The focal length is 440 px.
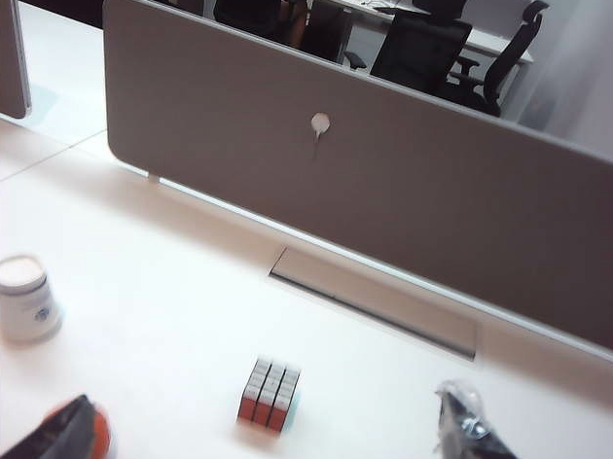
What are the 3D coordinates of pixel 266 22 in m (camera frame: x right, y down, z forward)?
(-0.253, -1.297, 2.783)

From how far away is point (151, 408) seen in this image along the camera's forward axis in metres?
0.546

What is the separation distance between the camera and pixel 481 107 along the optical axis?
119.04 inches

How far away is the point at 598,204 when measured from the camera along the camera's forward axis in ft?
2.173

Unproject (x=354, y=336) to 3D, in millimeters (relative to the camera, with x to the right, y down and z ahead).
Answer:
(78, 173, 712)

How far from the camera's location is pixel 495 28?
316.9 cm

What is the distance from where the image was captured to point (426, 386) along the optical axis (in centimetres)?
66.8

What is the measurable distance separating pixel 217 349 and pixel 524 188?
523 millimetres

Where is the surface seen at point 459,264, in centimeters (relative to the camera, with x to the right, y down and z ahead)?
(27.4, 6.3, 79.1)

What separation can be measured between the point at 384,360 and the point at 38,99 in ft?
3.299

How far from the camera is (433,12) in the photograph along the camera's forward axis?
2.294 m

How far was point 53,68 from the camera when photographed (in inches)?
48.59

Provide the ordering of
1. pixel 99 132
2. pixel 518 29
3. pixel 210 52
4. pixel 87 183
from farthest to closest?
pixel 518 29 → pixel 99 132 → pixel 87 183 → pixel 210 52

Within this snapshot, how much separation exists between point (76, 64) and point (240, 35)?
0.829 meters

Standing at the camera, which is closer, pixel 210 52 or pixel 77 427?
pixel 77 427

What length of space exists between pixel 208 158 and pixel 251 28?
2.249 metres

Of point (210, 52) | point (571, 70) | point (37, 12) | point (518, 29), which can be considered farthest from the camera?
point (518, 29)

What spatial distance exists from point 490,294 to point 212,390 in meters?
0.516

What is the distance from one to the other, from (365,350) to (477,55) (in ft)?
10.578

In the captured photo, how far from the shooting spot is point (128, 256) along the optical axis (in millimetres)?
742

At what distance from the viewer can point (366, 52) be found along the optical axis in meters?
3.379

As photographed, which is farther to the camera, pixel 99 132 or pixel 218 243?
pixel 99 132

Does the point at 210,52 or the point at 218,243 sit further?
the point at 218,243
